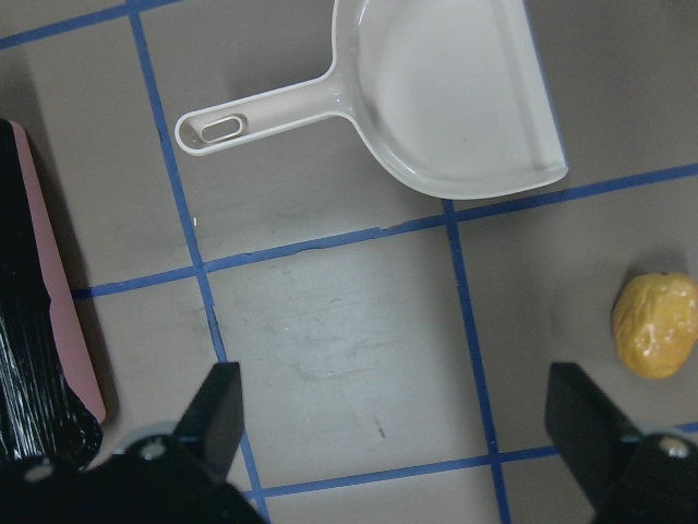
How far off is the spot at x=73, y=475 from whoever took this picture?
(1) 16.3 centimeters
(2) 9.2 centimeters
2
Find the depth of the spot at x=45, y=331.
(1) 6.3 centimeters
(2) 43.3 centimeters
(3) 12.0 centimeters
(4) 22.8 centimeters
2
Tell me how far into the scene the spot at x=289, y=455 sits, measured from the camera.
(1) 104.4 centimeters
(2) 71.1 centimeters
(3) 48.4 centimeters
3
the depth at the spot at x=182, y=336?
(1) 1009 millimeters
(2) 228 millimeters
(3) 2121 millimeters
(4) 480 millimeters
4
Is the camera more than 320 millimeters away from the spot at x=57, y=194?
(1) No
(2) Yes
2
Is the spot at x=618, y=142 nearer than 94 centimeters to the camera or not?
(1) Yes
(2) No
1
